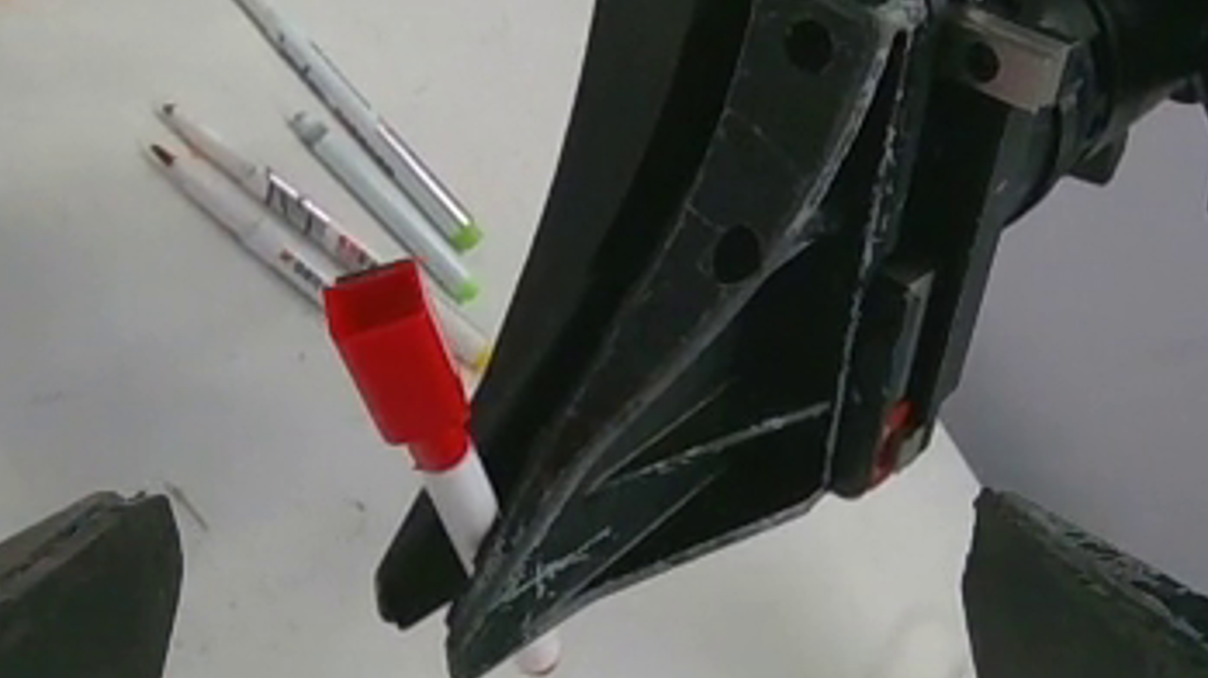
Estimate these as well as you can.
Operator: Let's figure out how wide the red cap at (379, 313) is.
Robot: 1.2 centimetres
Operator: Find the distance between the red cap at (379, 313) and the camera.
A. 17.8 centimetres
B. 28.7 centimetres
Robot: A
